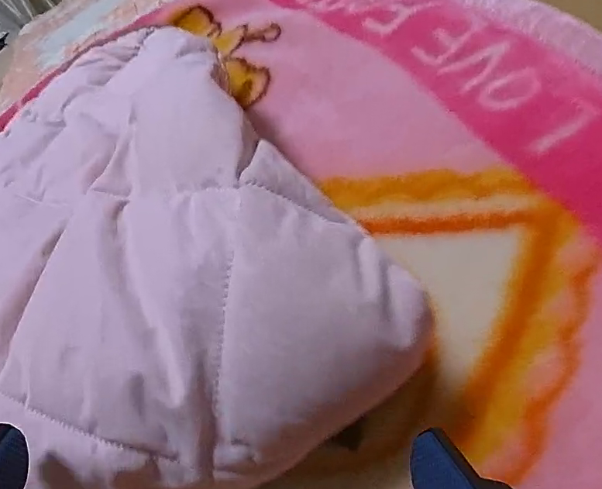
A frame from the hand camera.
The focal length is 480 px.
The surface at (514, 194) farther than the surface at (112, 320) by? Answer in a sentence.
Depth difference is 7.1 centimetres.

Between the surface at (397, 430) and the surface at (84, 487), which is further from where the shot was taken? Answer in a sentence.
The surface at (397, 430) is further.

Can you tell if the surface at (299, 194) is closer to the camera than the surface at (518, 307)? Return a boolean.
true

